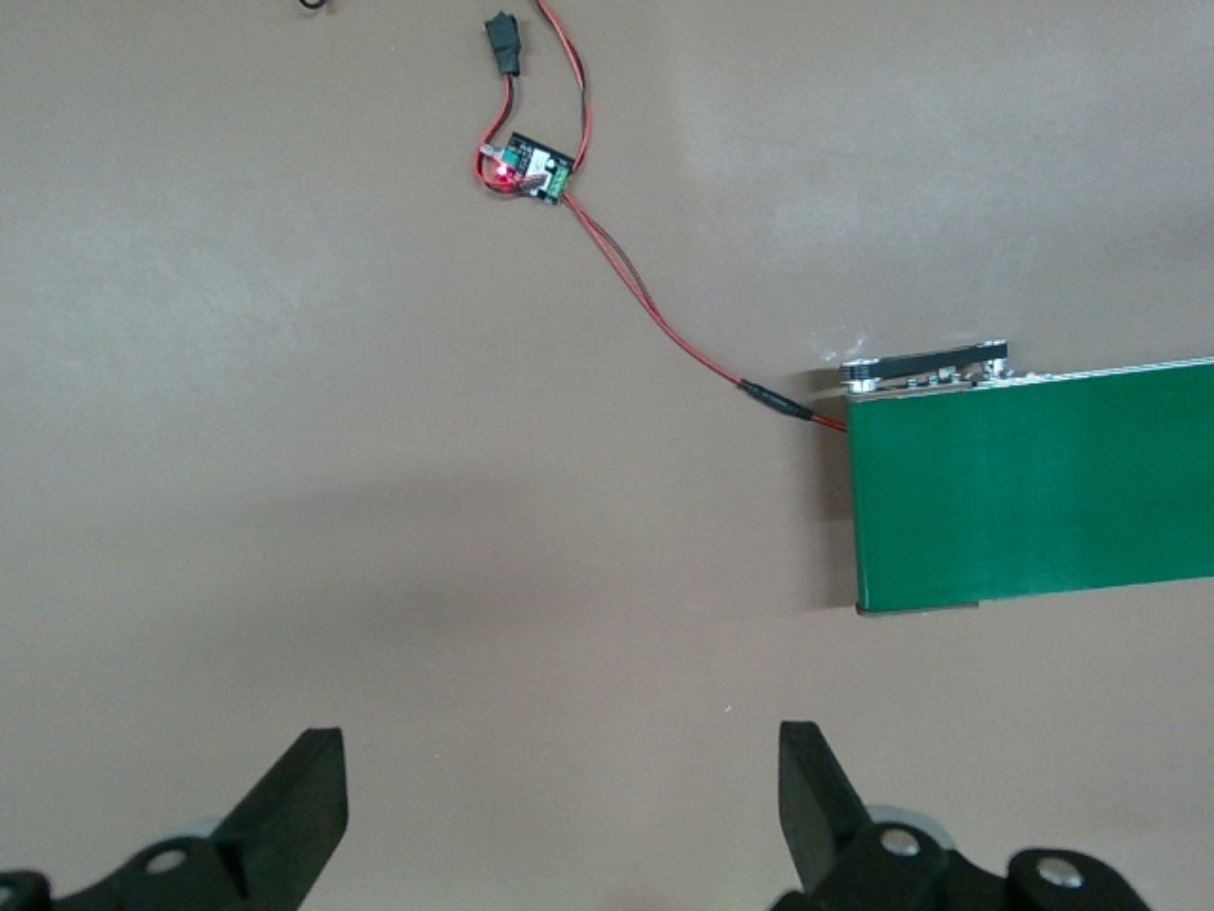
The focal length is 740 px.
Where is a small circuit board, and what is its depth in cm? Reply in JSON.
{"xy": [537, 166], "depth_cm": 52.3}
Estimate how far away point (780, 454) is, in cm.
56.7
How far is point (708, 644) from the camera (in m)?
0.60
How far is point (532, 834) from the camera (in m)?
0.64
